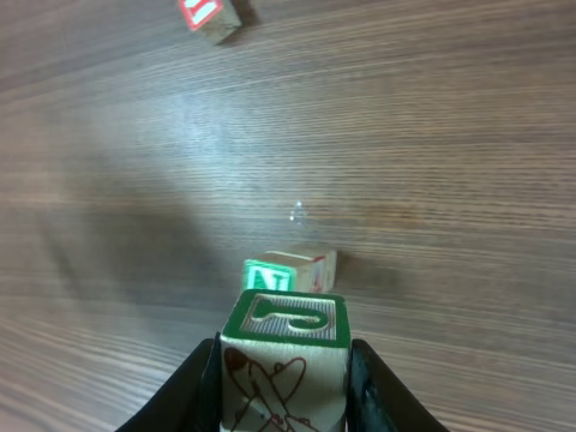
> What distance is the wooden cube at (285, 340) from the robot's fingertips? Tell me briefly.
My estimate: 1.1 centimeters.
